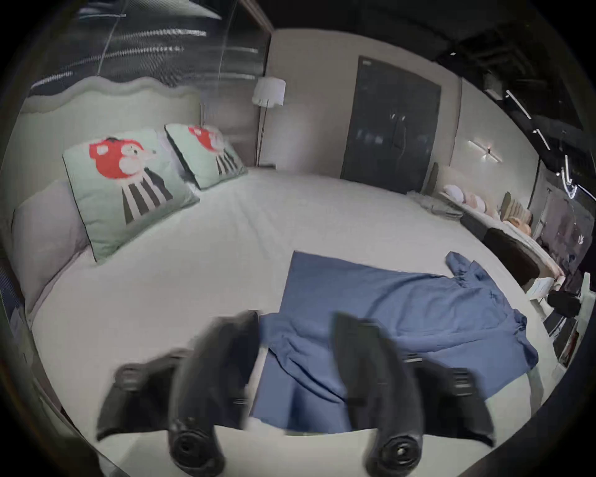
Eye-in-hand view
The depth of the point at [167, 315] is 0.21 m.
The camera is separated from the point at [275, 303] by 0.27 m.
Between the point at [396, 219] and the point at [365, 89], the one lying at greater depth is the point at [365, 89].
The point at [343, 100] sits 2.02 m from the camera.
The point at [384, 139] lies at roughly 2.22 m from the camera.
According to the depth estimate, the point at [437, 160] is 2.17 m from the camera.
